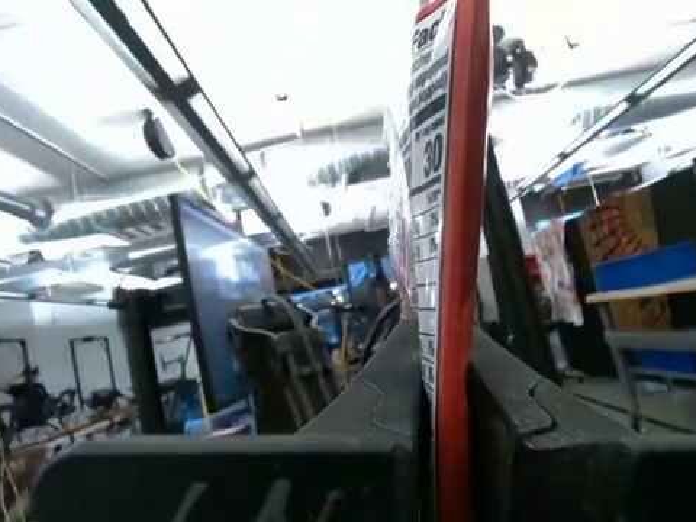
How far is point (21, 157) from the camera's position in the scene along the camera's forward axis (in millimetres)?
4050

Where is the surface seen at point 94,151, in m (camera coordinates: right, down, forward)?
(-2.181, -0.949, 4.271)

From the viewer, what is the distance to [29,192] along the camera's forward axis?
446.0 centimetres

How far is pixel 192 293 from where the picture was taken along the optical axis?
91.3 cm

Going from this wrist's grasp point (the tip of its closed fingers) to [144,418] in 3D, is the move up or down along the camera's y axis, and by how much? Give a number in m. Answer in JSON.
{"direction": "down", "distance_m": 0.303}

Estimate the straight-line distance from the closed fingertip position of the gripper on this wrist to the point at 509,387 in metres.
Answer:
0.039

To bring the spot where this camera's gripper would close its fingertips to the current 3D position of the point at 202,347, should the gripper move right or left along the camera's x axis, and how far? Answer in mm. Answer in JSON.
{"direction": "left", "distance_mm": 287}

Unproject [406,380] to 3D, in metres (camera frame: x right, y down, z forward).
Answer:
(0.009, 0.019, 0.074)

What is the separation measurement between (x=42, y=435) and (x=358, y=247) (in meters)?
3.434

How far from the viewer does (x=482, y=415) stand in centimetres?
7.2

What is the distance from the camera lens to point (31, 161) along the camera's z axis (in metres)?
4.141

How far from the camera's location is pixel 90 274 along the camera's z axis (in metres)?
5.283

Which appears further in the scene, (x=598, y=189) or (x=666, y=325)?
(x=598, y=189)

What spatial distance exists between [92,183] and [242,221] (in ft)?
4.604

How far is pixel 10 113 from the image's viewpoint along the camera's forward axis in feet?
11.846

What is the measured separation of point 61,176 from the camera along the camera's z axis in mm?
4448

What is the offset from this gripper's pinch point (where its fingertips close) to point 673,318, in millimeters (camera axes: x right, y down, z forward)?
(2033, 341, 2654)

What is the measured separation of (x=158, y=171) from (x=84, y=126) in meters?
0.823

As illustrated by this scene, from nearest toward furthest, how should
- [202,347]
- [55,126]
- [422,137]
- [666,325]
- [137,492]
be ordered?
[137,492], [422,137], [202,347], [666,325], [55,126]

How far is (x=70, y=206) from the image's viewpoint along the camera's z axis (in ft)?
15.325

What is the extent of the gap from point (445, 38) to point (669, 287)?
3.049 m

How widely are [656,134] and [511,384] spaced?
17.515 ft

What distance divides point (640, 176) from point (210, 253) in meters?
4.814

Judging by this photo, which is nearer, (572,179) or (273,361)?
(273,361)

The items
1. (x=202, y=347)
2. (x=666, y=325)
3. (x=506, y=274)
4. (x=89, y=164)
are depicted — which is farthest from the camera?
(x=89, y=164)

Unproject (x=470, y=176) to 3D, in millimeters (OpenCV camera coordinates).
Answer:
(19, -13, 70)

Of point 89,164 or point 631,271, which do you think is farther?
point 89,164
